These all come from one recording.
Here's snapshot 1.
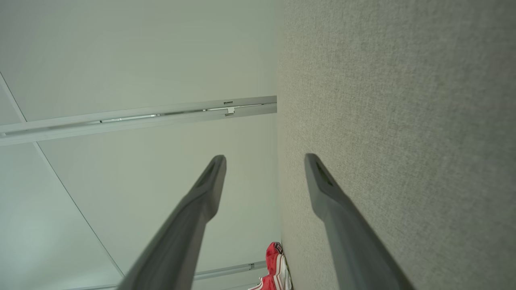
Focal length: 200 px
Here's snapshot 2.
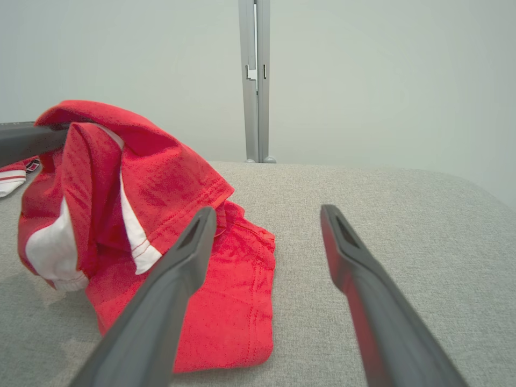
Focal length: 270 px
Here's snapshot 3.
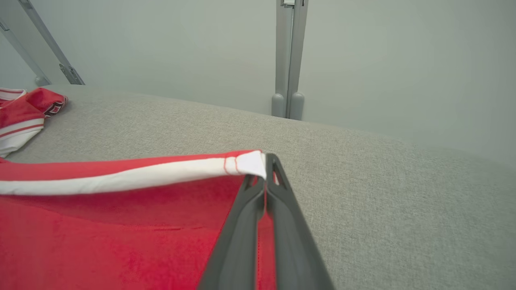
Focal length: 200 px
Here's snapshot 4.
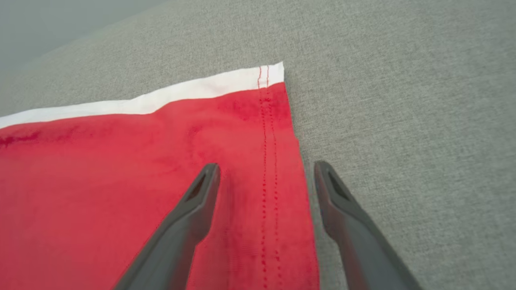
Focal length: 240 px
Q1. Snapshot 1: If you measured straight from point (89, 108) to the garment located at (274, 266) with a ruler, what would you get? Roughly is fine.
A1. ~80 centimeters

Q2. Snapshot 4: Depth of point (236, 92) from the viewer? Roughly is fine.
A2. ~15 centimeters

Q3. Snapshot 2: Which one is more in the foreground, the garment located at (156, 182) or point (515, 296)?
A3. the garment located at (156, 182)

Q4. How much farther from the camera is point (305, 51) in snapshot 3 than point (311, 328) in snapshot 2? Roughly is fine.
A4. 29 centimeters

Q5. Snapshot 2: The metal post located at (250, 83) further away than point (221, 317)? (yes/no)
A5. yes

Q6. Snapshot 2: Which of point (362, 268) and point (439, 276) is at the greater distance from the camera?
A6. point (439, 276)

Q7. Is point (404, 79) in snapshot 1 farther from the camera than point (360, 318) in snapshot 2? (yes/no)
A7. yes

